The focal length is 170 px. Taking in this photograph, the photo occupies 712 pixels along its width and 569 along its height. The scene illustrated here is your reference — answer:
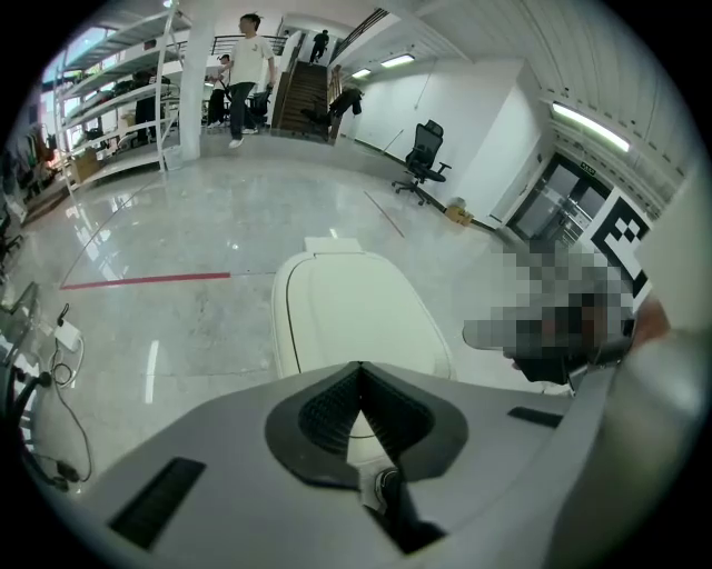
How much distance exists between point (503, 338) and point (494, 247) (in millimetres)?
3118

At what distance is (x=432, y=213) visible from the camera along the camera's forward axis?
204.3 cm

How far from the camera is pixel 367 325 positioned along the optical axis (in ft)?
0.556

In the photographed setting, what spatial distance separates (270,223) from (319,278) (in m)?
0.862

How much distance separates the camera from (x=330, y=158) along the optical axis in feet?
6.953

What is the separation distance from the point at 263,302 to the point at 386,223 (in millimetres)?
1109

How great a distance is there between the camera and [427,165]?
206.7 cm

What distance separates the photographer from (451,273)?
1140 millimetres

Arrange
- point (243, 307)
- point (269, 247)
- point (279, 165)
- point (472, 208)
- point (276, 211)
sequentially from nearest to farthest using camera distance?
point (243, 307)
point (269, 247)
point (276, 211)
point (279, 165)
point (472, 208)

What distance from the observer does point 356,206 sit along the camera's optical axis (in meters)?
1.387

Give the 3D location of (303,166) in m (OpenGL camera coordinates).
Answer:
(-0.667, 1.504, -1.840)

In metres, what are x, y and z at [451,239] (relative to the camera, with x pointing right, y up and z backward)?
(1.028, 0.470, -1.625)

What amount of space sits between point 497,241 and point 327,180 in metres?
3.388

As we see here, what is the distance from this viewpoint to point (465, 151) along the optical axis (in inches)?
69.37

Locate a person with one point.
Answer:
[250, 68]

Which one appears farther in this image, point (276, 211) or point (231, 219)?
point (276, 211)

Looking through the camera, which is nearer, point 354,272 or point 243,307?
point 354,272

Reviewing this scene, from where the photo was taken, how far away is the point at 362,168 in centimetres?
235.8
